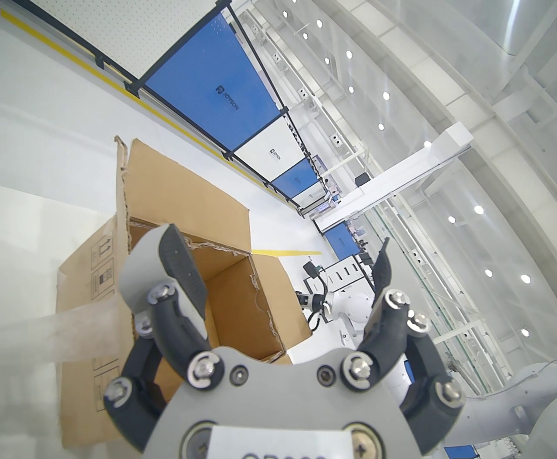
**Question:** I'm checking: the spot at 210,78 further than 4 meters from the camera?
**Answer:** No.

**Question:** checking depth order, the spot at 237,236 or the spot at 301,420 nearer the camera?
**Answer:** The spot at 301,420.

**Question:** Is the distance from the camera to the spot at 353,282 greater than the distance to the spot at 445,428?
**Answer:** Yes.

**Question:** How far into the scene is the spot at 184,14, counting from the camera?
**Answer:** 1.563 meters.

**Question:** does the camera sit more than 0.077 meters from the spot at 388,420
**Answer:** No.

